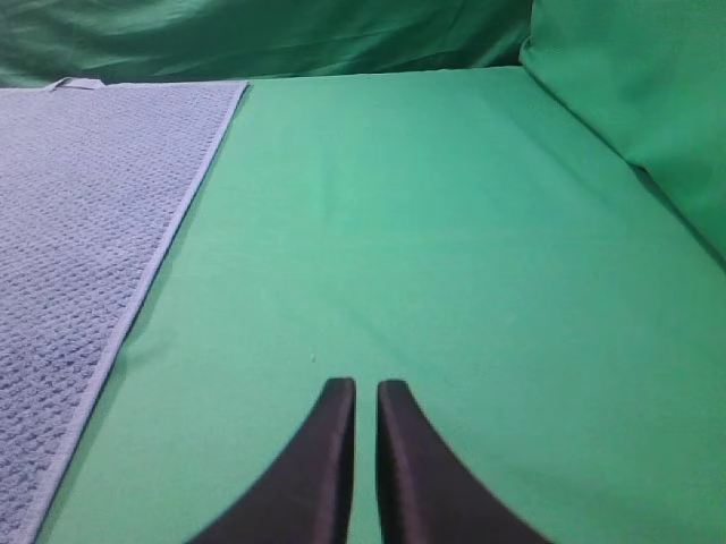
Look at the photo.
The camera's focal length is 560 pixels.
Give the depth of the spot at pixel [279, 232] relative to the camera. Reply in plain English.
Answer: Its depth is about 40.0 centimeters.
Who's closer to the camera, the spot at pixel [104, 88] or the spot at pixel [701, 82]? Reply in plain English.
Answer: The spot at pixel [701, 82] is closest.
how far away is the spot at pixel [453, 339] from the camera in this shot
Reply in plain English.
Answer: 31.0 centimeters.
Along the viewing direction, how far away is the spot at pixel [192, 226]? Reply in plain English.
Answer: Close to 41.2 centimeters.
